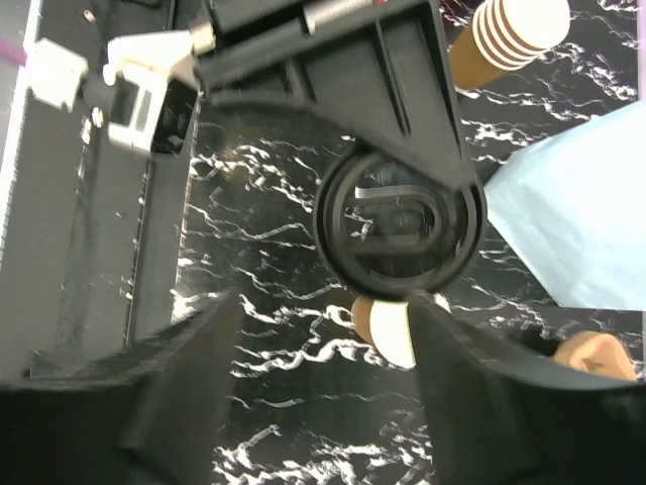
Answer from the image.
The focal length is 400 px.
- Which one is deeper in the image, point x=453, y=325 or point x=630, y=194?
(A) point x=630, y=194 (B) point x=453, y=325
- (A)
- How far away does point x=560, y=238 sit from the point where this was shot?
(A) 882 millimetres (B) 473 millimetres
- (B)
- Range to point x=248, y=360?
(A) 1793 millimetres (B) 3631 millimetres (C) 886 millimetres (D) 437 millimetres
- (D)
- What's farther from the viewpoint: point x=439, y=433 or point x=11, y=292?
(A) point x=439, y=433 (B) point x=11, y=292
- (B)
